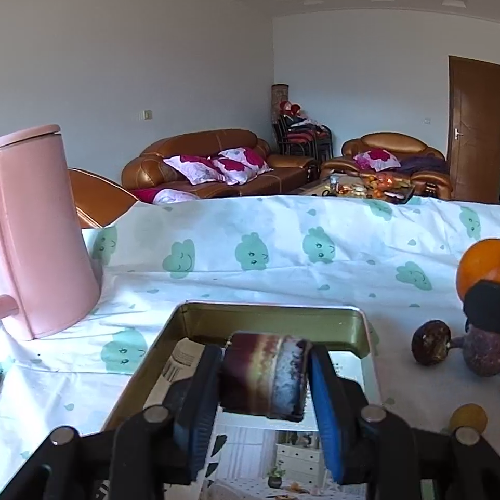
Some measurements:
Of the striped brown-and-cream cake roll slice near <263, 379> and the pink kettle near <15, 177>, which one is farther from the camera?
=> pink kettle
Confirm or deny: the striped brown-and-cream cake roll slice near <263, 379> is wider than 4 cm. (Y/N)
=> N
